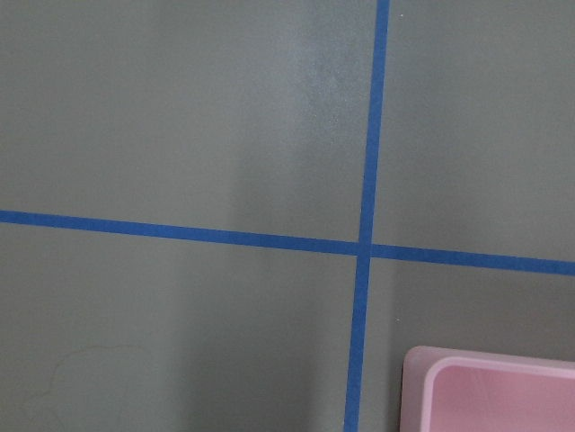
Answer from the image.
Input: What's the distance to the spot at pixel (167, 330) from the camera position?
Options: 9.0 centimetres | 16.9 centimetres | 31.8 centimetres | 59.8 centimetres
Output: 31.8 centimetres
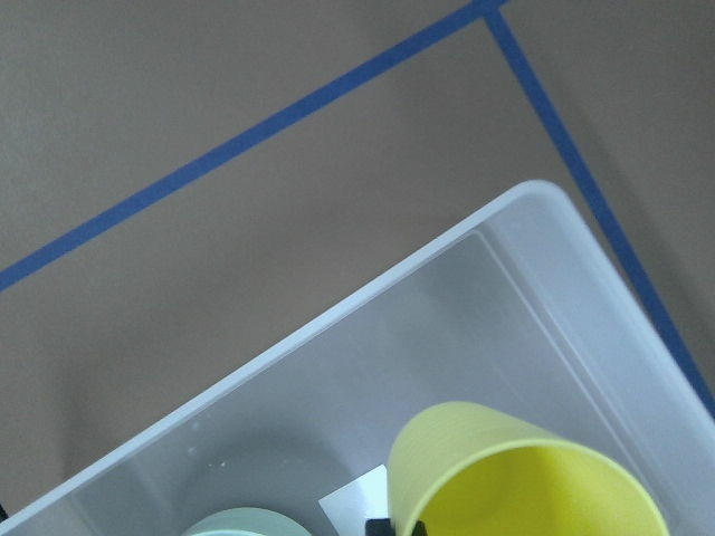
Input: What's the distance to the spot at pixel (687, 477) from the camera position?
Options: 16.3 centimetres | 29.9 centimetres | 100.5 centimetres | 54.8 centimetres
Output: 29.9 centimetres
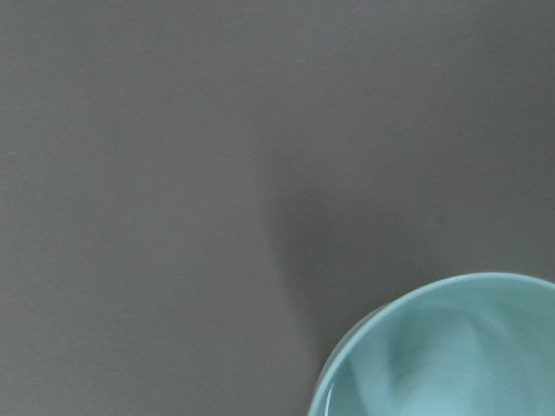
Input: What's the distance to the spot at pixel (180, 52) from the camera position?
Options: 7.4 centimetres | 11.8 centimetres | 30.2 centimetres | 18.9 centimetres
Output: 18.9 centimetres
